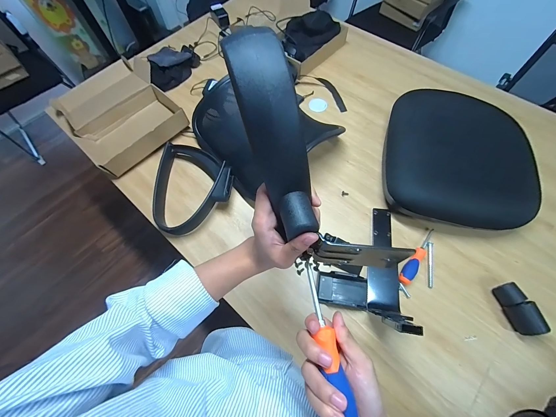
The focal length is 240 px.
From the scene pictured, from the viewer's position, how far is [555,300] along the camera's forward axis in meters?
0.592

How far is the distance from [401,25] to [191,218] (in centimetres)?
198.9

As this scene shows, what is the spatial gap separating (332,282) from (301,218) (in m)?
0.453

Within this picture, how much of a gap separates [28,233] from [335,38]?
2.277 m

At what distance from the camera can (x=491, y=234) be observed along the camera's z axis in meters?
0.648

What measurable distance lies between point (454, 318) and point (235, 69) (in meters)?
0.728

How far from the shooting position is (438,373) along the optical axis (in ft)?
1.800

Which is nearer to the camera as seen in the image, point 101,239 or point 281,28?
point 281,28

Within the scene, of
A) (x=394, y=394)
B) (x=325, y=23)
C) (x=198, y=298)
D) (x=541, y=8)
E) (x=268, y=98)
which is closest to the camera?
(x=268, y=98)

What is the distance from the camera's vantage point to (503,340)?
579mm

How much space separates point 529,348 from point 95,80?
163.3 cm

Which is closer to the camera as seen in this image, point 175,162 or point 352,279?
point 352,279

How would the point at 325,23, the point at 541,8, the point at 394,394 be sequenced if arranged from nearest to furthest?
the point at 394,394
the point at 325,23
the point at 541,8

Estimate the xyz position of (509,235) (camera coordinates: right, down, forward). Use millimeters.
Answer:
(644, 75, 675)

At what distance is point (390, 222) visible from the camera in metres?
0.695

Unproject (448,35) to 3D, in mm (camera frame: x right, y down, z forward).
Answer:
(1274, -1299, 1815)

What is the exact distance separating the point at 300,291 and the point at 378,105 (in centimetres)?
72.3

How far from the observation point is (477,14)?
5.416 ft

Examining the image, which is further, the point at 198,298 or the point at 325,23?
the point at 325,23

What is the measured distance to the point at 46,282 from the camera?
154.7 cm

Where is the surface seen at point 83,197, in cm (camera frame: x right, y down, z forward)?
(-140.0, -7.9, 174.4)

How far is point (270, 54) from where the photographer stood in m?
0.201

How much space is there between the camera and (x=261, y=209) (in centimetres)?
26.7
